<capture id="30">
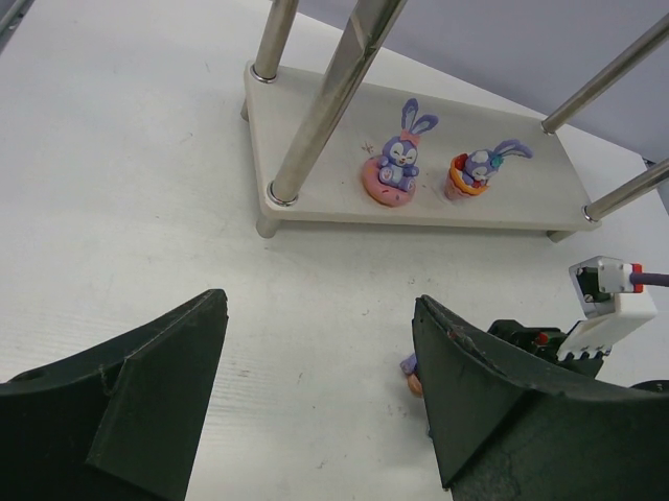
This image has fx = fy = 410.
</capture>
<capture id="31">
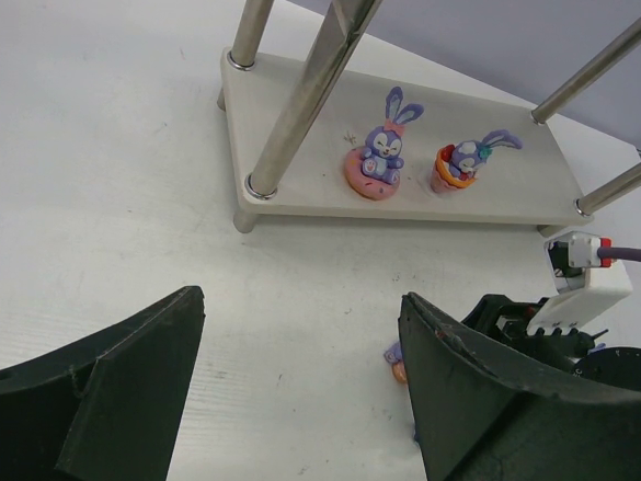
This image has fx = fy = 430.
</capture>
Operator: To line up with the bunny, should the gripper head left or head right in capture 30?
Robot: right
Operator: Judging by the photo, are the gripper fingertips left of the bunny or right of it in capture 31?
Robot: left
